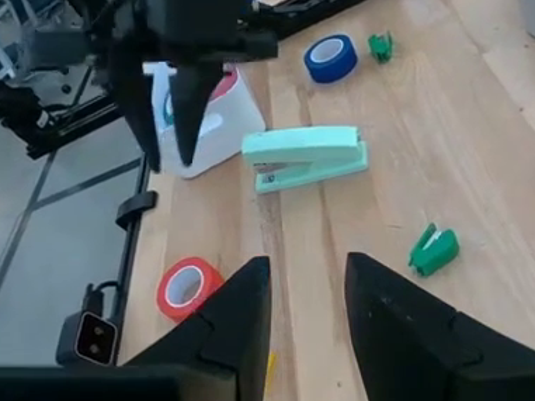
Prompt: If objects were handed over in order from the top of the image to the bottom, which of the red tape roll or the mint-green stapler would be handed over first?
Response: the mint-green stapler

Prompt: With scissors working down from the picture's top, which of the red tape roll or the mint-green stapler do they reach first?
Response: the mint-green stapler

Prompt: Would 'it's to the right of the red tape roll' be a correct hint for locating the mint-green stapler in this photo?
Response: yes

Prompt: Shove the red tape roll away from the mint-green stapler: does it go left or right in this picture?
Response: left

